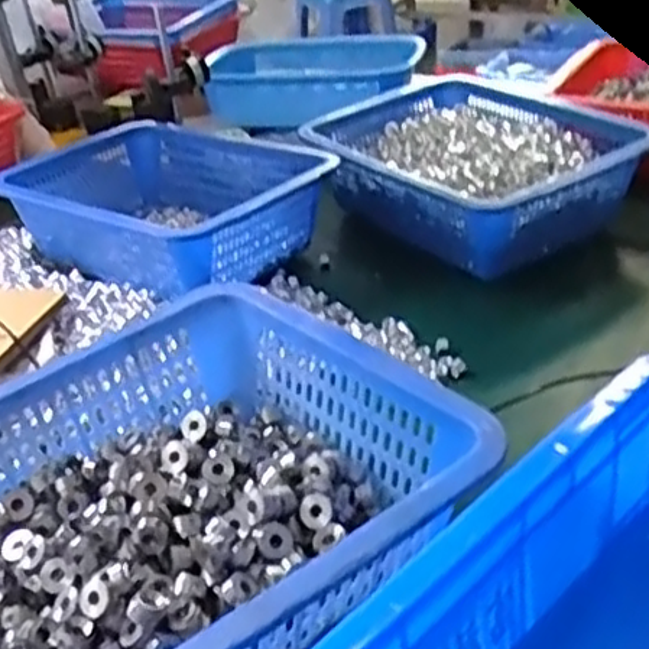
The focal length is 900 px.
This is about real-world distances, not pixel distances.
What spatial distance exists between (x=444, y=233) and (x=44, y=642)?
1.698 ft

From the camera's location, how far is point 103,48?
1.232 m

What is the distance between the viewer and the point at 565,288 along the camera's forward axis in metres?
0.871

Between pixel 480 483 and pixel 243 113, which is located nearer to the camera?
pixel 480 483

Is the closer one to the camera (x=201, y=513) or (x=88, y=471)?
(x=201, y=513)

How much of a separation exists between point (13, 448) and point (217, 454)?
0.131m

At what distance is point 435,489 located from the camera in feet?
1.487

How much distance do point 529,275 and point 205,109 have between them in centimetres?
47.5

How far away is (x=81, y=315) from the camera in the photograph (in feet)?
2.619

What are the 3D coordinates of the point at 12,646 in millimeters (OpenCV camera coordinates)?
(-164, 169, 459)

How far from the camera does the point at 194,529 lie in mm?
497

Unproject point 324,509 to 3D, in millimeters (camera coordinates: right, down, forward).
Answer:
(0, 108, 524)

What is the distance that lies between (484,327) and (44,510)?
0.455 m

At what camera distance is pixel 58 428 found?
1.915 ft

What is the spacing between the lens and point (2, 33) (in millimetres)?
1099

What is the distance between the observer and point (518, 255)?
0.838 m

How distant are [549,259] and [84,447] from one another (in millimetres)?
497

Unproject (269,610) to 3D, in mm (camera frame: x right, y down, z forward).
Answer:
(-25, 129, 400)

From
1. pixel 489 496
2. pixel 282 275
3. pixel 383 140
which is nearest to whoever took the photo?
pixel 489 496

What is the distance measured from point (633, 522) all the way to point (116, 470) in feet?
1.060

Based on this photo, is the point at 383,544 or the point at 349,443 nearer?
the point at 383,544

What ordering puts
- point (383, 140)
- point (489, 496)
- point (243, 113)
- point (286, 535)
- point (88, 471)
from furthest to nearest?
point (243, 113)
point (383, 140)
point (88, 471)
point (286, 535)
point (489, 496)

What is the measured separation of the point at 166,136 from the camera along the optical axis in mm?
1028
